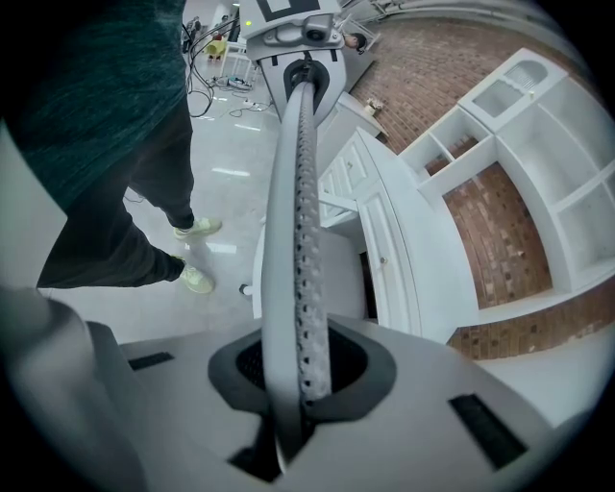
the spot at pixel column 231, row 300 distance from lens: 788 millimeters.
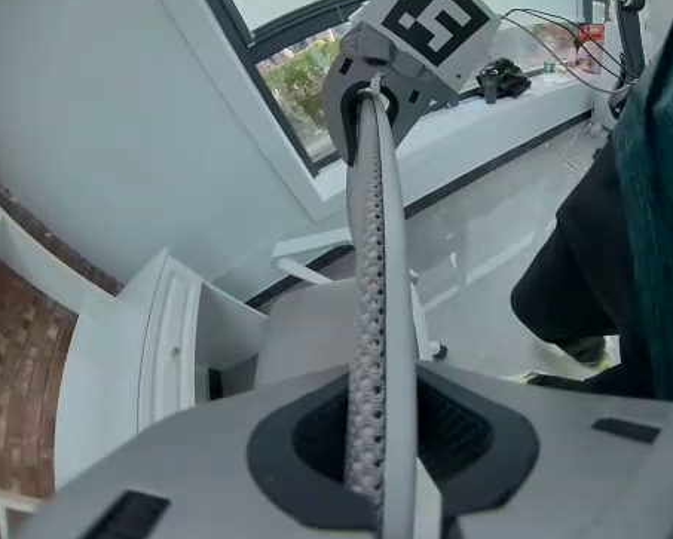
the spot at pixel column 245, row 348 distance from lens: 1185 millimeters.
